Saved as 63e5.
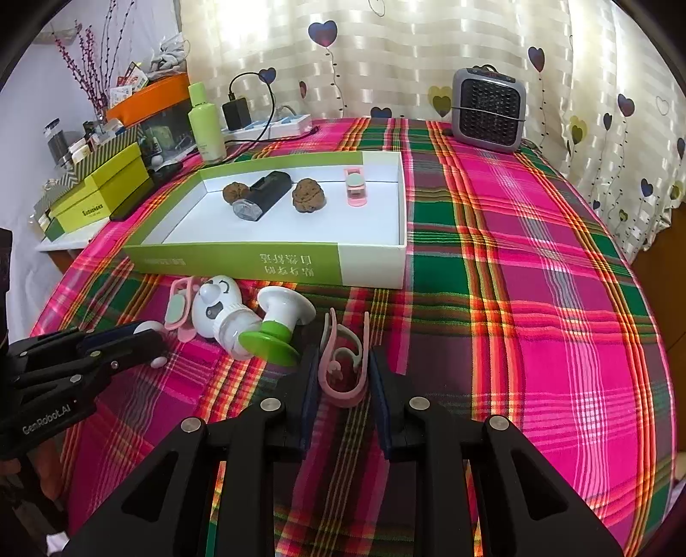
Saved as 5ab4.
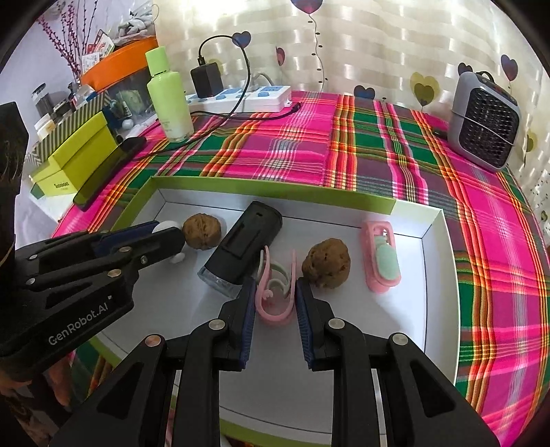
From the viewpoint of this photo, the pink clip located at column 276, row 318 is 10.6 cm away.
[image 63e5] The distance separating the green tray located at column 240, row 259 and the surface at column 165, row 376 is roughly 9.4 cm.
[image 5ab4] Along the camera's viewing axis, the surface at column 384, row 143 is 22.2 cm out.
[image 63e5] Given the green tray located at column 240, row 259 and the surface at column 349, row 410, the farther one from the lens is the green tray located at column 240, row 259.
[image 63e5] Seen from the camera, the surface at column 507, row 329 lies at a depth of 13.5 cm.
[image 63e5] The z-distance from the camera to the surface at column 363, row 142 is 35.9 cm.
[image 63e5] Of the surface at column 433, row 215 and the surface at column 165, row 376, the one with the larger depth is the surface at column 433, row 215.
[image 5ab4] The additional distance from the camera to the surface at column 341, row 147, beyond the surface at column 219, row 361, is 15.3 cm.
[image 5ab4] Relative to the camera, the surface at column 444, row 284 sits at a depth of 9.3 cm.
